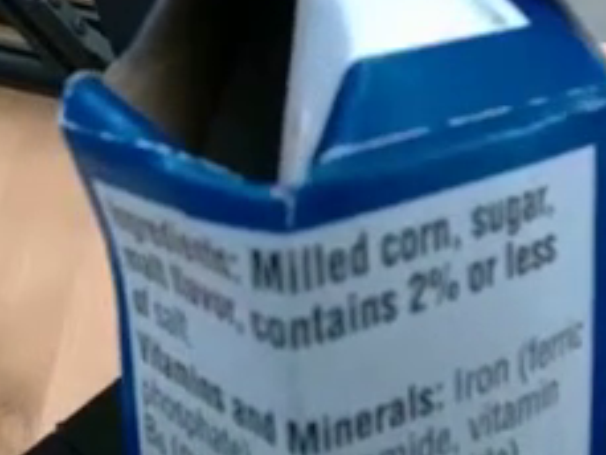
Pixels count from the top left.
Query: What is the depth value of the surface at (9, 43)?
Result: The z-distance from the camera to the surface at (9, 43) is 0.496 m.
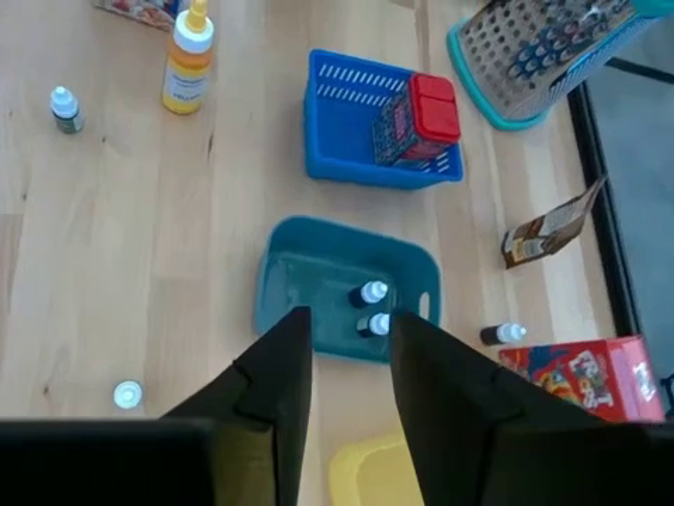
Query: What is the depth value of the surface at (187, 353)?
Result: The z-distance from the camera to the surface at (187, 353) is 0.354 m.
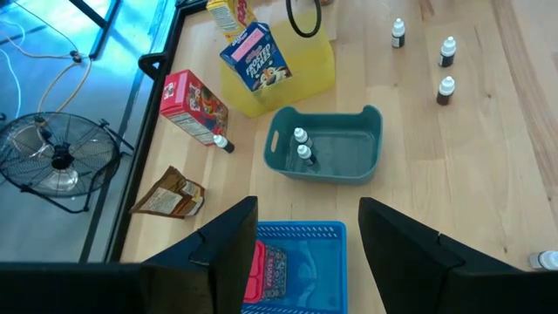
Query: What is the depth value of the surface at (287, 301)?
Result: The z-distance from the camera to the surface at (287, 301) is 0.364 m.
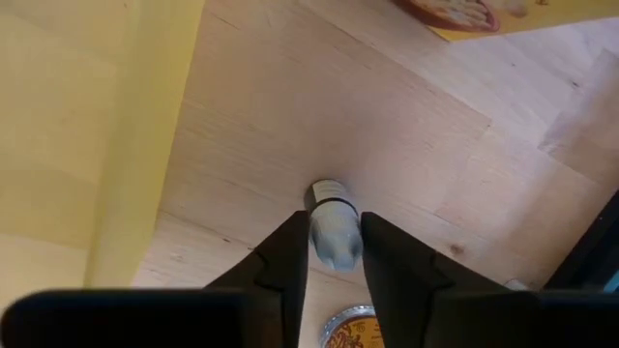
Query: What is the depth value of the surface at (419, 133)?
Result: The z-distance from the camera to the surface at (419, 133) is 0.131 m.
